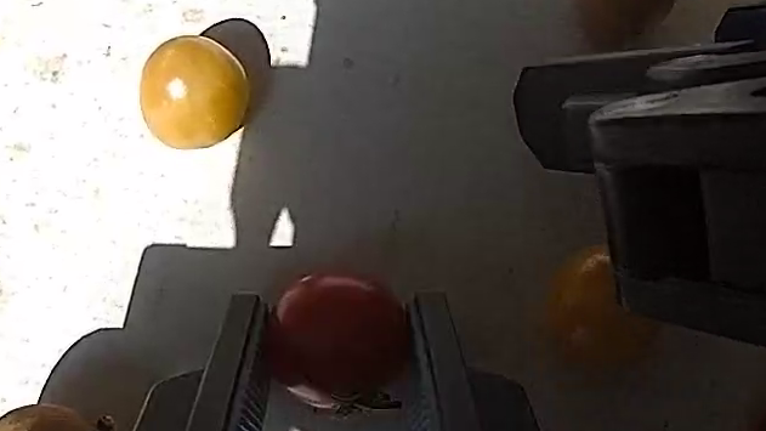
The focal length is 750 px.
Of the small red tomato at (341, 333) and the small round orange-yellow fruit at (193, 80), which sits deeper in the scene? small round orange-yellow fruit
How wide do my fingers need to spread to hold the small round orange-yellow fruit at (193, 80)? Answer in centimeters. 2.1
